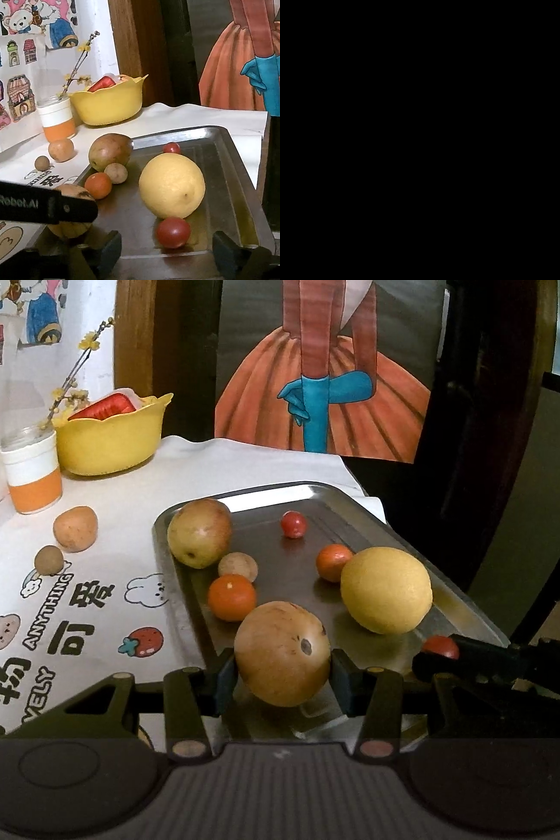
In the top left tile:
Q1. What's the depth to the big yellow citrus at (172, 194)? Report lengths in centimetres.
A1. Estimated at 17.5 cm.

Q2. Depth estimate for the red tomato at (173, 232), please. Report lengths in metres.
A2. I'd say 0.157 m.

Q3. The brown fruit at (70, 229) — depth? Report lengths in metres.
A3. Close to 0.191 m.

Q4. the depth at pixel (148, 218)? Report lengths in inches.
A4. 8.4 in from the camera.

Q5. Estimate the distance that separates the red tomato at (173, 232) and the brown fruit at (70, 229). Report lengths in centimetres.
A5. It's about 9.2 cm.

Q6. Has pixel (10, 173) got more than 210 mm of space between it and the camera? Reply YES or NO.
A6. YES

